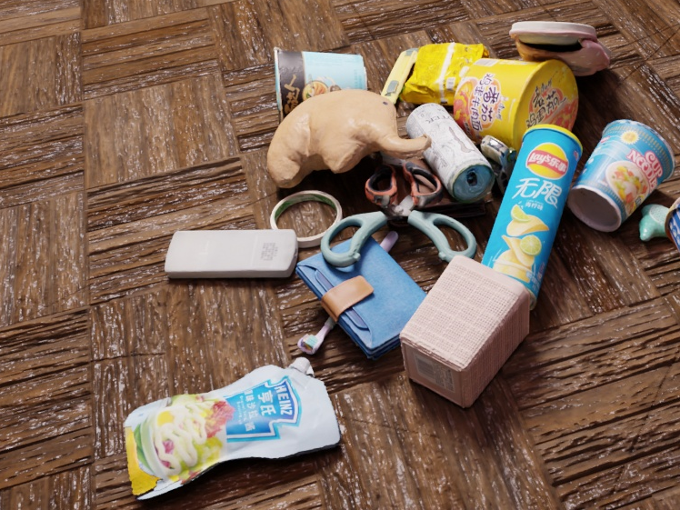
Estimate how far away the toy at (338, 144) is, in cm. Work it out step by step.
Edge pixels: (271, 178), (427, 137)
Actual size across the line of sight ≈ 19.8 cm
Apparent size = sqrt((427 - 271)^2 + (178 - 137)^2) = 161 px
Focal length ≈ 830 px
Distance from the camera = focal length * actual size / apparent size = 830 * 19.8 / 161 = 102.1 cm
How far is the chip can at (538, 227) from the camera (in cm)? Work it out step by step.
Edge pixels: (558, 125), (511, 278)
Actual size across the line of sight ≈ 17.7 cm
Apparent size = sqrt((558 - 511)^2 + (278 - 125)^2) = 160 px
Distance from the camera = focal length * actual size / apparent size = 830 * 17.7 / 160 = 91.8 cm
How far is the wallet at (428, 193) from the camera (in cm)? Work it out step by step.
Edge pixels: (382, 156), (485, 213)
Actual size across the line of sight ≈ 14.5 cm
Apparent size = sqrt((485 - 382)^2 + (213 - 156)^2) = 118 px
Distance from the camera = focal length * actual size / apparent size = 830 * 14.5 / 118 = 102.0 cm
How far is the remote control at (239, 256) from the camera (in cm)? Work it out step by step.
Edge pixels: (166, 254), (297, 253)
Actual size across the line of sight ≈ 15.0 cm
Apparent size = sqrt((297 - 166)^2 + (254 - 253)^2) = 131 px
Distance from the camera = focal length * actual size / apparent size = 830 * 15.0 / 131 = 95.0 cm
